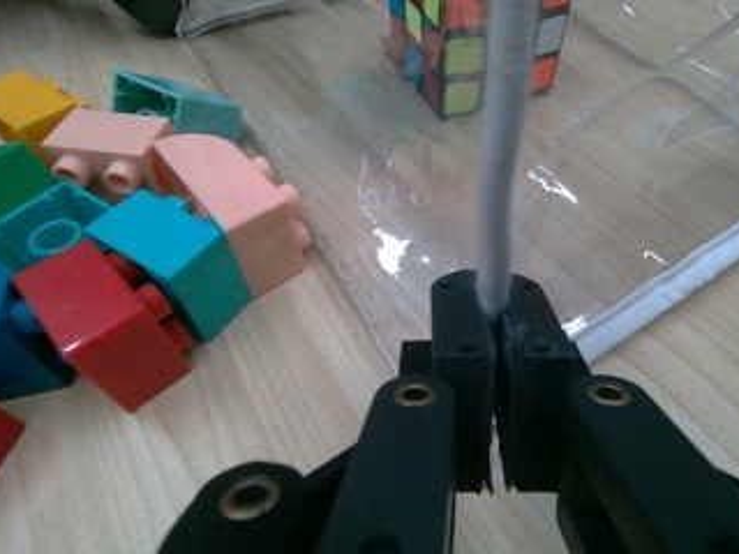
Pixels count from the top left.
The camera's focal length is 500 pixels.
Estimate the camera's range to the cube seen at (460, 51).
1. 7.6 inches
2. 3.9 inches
1.
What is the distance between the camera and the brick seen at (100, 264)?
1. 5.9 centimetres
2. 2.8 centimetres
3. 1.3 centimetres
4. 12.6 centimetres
4.
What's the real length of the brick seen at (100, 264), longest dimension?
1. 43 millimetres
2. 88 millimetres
1.
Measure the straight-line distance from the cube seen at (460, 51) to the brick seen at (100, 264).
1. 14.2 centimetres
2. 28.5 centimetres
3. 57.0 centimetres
1.
